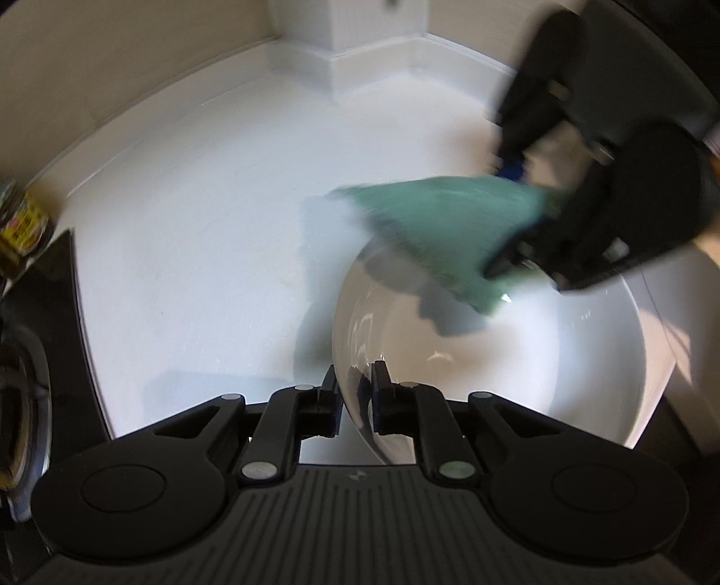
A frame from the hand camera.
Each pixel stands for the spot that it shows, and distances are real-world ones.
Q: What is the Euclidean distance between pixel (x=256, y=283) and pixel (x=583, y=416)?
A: I get 24.9 cm.
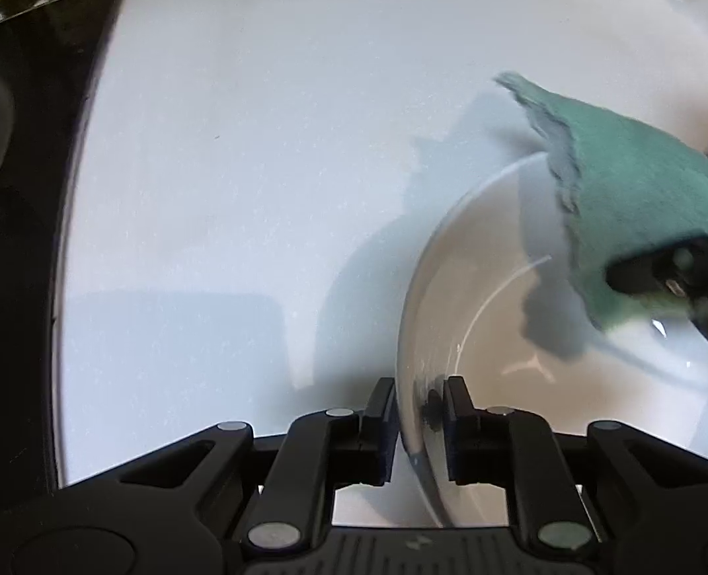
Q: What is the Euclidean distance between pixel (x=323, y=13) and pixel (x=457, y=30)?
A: I get 8.1 cm.
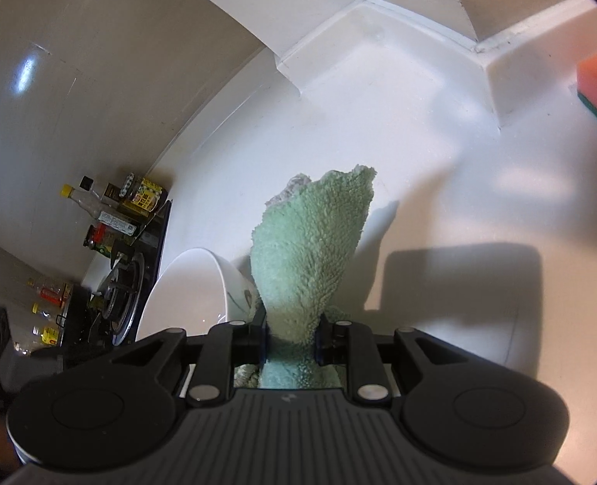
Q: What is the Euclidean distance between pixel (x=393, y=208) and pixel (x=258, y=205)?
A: I get 17.0 cm.
